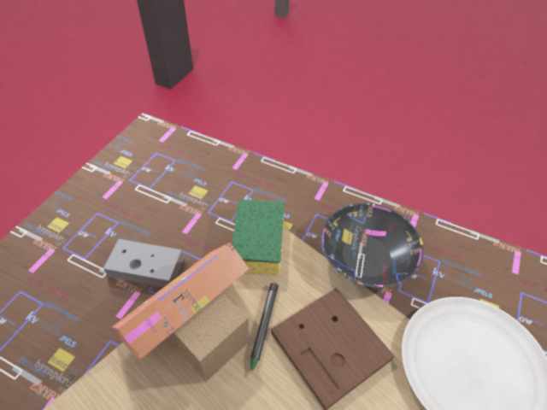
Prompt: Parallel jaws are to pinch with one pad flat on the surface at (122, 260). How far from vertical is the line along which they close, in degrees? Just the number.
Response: 0

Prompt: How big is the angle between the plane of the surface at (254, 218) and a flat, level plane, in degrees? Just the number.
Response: 0

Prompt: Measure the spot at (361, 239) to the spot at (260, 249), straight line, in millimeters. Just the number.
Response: 163

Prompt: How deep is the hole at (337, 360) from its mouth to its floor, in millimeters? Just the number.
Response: 4

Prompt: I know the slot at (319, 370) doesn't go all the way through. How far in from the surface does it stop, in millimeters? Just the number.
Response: 3

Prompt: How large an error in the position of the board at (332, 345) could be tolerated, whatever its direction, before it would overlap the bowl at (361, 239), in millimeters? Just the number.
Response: 20

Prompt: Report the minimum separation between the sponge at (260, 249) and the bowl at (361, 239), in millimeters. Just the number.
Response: 55

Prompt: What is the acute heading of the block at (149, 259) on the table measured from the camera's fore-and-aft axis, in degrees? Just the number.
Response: 80

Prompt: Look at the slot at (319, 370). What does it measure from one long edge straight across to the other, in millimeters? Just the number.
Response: 14

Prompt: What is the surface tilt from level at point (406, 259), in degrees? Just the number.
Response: 44

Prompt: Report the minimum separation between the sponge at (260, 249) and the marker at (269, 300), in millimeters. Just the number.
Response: 18

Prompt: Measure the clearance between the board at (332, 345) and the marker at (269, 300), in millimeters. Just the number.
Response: 5

